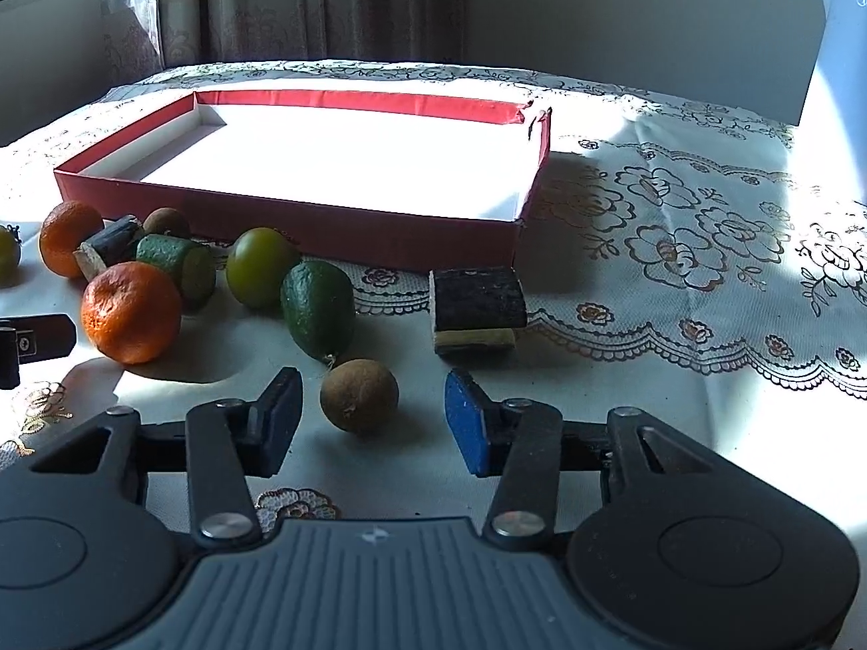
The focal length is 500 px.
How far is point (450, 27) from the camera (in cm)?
123.8
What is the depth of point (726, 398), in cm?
16.1
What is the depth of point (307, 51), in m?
0.931
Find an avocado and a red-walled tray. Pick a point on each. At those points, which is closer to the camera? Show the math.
Avocado: at (317, 289), depth ≈ 19.5 cm
Red-walled tray: at (405, 181), depth ≈ 32.4 cm
Depths: 19.5 < 32.4
Answer: avocado
